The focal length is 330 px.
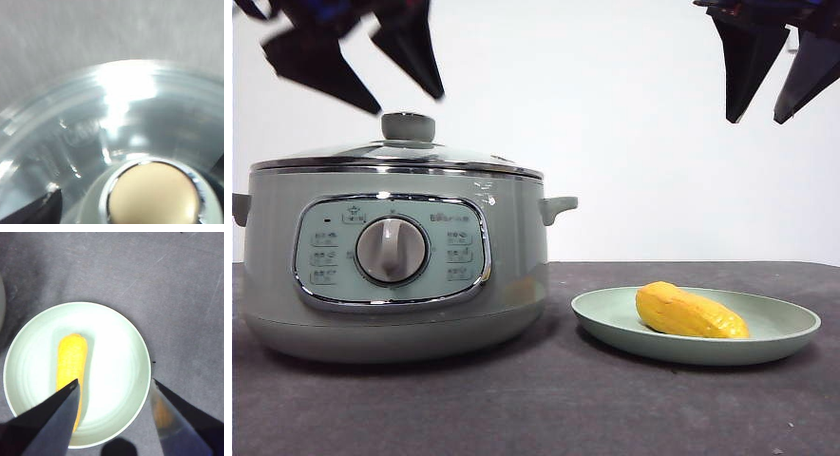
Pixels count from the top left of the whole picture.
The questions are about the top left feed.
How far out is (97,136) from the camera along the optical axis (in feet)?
0.90

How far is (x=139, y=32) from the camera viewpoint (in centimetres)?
47.1

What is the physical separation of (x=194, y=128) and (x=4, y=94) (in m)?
0.26

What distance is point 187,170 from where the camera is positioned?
0.15 m

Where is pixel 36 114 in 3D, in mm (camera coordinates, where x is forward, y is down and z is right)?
(239, 2, -51)

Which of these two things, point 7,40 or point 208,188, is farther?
point 7,40

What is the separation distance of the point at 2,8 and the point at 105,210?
438mm

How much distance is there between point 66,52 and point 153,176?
0.34 metres

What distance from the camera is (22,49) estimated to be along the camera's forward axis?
46.1cm

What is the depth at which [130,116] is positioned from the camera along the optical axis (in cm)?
26.9

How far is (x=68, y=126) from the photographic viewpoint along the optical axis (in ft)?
0.84

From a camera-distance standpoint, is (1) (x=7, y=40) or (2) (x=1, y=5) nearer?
(1) (x=7, y=40)

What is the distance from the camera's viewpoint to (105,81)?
252 millimetres

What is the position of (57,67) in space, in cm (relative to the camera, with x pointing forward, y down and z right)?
(44.1, -5.6, -6.8)

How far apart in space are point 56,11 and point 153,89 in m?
0.29

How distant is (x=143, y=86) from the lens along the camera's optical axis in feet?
0.84

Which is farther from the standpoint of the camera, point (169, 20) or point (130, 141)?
point (169, 20)

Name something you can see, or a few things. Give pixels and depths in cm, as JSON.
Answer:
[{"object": "knob", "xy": [153, 208], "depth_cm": 13.8}]
